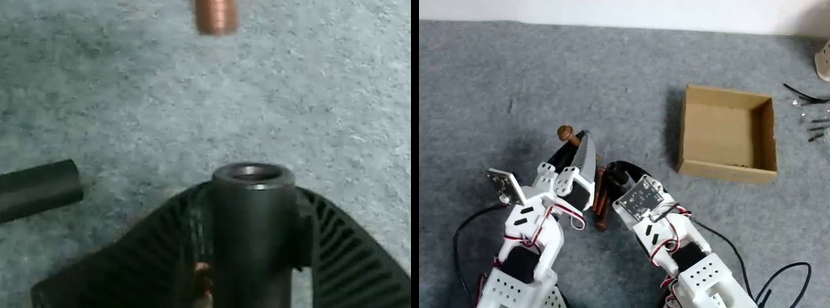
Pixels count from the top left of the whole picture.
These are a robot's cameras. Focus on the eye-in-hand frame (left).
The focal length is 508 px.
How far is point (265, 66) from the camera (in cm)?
30.5
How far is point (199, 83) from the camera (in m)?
0.28
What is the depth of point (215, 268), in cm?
11.4
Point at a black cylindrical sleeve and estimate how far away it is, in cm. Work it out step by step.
Pixel: (253, 271)
Opposite edges: (215, 250), (291, 249)
Span in pixels = √((291 - 215)² + (250 - 249)²) = 76 px
Real span ≈ 1.7 cm
Distance from the camera = focal length × real span / span in pixels = 508 × 1.7 / 76 = 11.4 cm
